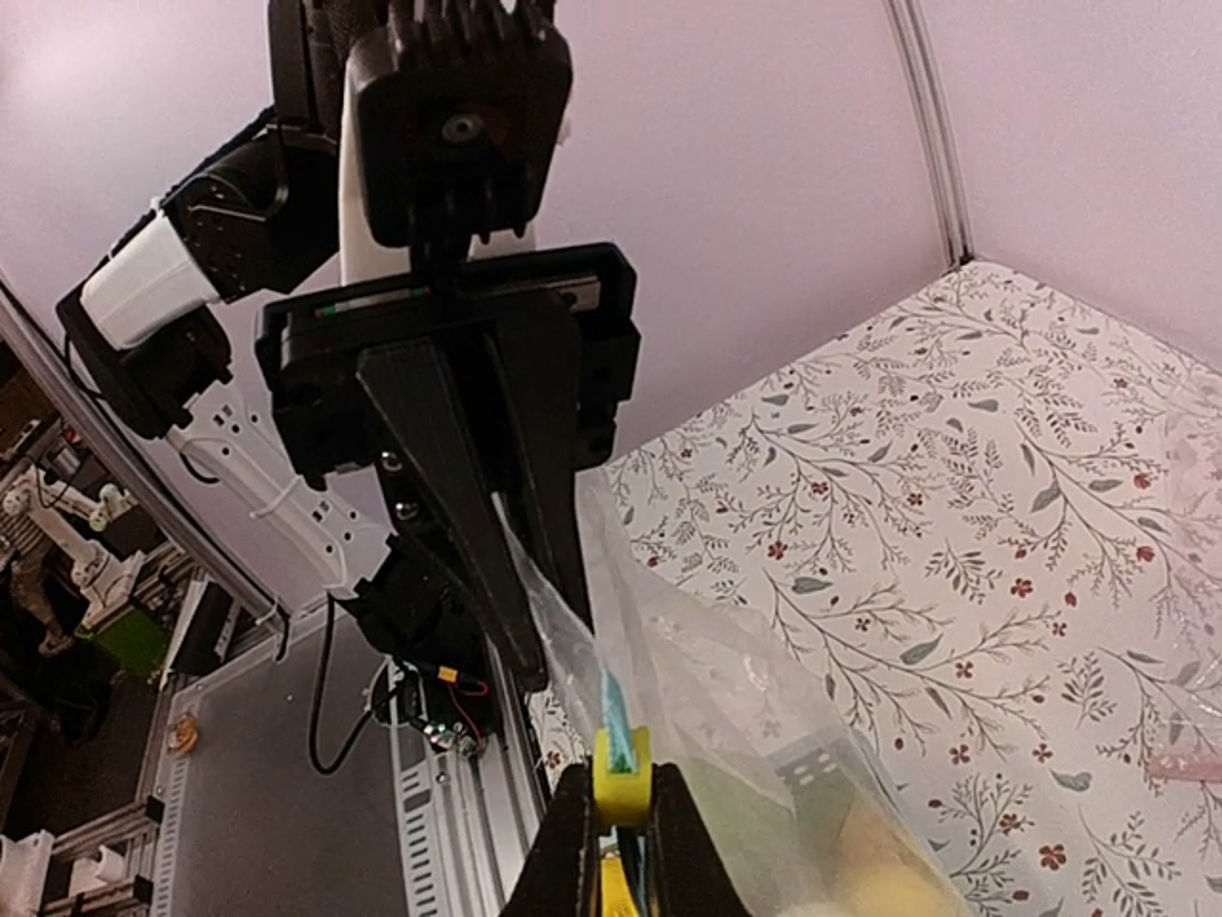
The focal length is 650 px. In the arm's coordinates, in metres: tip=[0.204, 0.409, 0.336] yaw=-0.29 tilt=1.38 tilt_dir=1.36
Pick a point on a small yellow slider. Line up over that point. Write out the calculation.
Small yellow slider: at (617, 749)
Spot straight below the gripper: (622, 787)
Error right in the image: about 0.003 m
Error up in the image: about 0.002 m
Image right, in the arm's axes = (cos(yaw), sin(yaw)) = (cos(-0.29), sin(-0.29)) = (0.958, -0.286)
Image up, in the arm's axes = (-sin(yaw), cos(yaw)) = (0.286, 0.958)
Move = error right * image right + error up * image up = 0.003 * (0.958, -0.286) + 0.002 * (0.286, 0.958) = (0.003, 0.001) m
Goal = tip + move = (0.204, 0.409) + (0.003, 0.001) = (0.207, 0.410) m
Distance to move = sqrt(0.003^2 + 0.001^2) = 0.003 m
Lined up already (within 0.02 m)? 0.003 < 0.02, so yes
